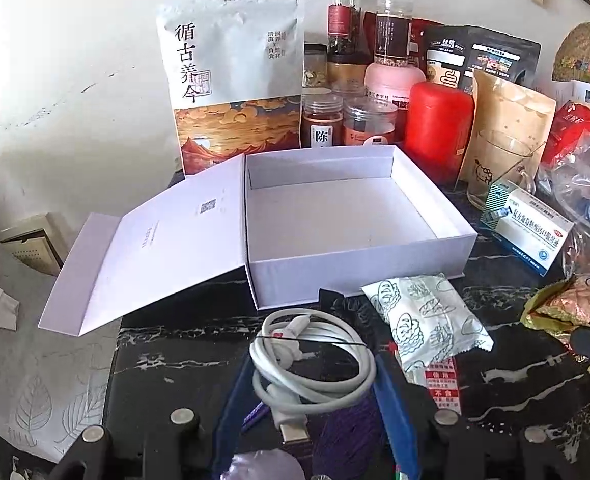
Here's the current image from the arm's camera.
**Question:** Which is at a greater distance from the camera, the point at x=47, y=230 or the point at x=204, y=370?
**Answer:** the point at x=47, y=230

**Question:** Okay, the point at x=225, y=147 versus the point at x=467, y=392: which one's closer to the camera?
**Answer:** the point at x=467, y=392

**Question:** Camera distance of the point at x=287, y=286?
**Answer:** about 28.0 centimetres

